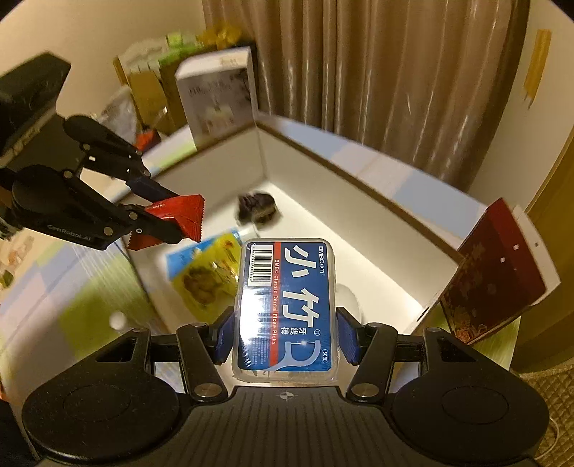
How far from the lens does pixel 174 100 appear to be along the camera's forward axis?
100.5cm

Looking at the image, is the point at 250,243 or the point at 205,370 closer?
the point at 205,370

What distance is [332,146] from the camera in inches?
20.19

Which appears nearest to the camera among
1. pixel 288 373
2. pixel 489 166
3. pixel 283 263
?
pixel 288 373

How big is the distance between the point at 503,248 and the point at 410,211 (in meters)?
0.229

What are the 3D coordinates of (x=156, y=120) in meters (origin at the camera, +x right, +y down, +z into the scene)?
(-0.594, -0.582, 1.042)

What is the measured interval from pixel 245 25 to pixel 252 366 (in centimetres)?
180.7

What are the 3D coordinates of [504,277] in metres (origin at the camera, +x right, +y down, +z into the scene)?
(0.199, 0.028, 0.180)

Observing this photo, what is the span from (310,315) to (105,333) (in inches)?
13.23

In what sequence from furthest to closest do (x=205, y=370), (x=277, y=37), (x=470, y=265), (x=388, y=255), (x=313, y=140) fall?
1. (x=277, y=37)
2. (x=313, y=140)
3. (x=388, y=255)
4. (x=470, y=265)
5. (x=205, y=370)

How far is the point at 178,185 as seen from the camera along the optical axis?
0.359 metres

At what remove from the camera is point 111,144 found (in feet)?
0.620

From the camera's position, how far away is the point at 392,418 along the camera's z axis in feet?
0.145

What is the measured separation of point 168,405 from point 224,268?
0.304 meters

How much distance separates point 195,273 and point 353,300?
0.670ft

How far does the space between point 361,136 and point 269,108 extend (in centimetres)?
64.8

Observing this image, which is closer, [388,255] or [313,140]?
[388,255]

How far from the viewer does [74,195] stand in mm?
140

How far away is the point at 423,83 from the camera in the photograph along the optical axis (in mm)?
971

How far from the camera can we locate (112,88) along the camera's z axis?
115.8 cm

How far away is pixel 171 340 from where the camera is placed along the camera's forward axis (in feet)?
0.276

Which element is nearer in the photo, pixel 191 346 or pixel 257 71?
pixel 191 346

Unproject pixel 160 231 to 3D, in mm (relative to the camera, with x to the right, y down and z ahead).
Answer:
(-101, -12, 202)
